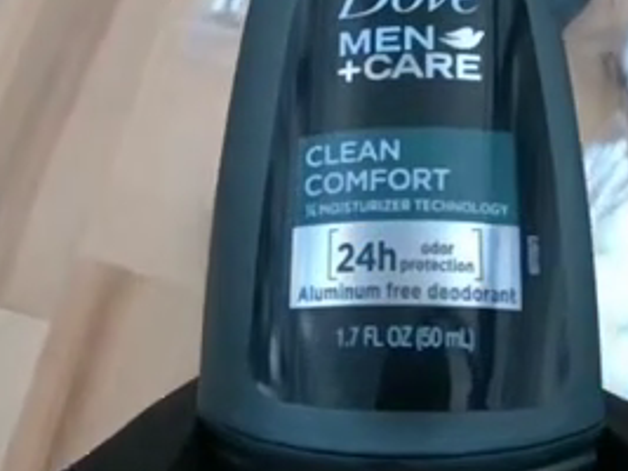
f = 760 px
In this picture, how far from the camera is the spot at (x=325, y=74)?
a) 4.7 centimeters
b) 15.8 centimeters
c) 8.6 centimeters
c) 8.6 centimeters
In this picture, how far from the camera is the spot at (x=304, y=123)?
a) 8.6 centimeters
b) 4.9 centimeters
a) 8.6 centimeters
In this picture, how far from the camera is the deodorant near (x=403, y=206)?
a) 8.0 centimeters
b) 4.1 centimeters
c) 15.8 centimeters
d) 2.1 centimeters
a) 8.0 centimeters
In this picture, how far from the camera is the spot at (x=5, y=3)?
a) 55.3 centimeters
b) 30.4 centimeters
b) 30.4 centimeters
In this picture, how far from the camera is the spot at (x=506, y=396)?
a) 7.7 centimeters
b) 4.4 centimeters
a) 7.7 centimeters
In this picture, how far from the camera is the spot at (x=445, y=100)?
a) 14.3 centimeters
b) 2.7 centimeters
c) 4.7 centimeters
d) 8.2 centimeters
d) 8.2 centimeters
